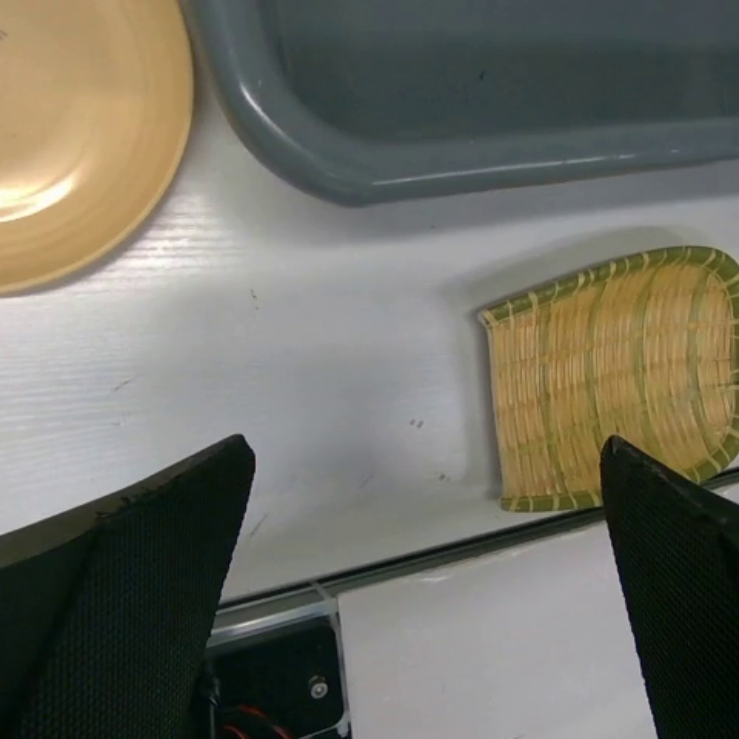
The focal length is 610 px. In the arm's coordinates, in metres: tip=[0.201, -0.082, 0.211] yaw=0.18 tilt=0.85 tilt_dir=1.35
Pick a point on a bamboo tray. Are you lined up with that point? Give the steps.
Bamboo tray: at (633, 347)
Spot straight below the gripper: (287, 364)
Gap right in the image ~ 0.234 m
Gap up in the image ~ 0.005 m
Image right, in the arm's axes = (cos(yaw), sin(yaw)) = (cos(0.18), sin(0.18)) = (0.984, 0.179)
Image up, in the arm's axes = (-sin(yaw), cos(yaw)) = (-0.179, 0.984)
Move = gap right * image right + gap up * image up = 0.234 * (0.984, 0.179) + 0.005 * (-0.179, 0.984) = (0.229, 0.047) m
Goal = tip + move = (0.201, -0.082) + (0.229, 0.047) = (0.430, -0.035) m
Length of the move = sqrt(0.229**2 + 0.047**2) = 0.234 m
Lined up (within 0.02 m)? 0.234 >= 0.02, so no
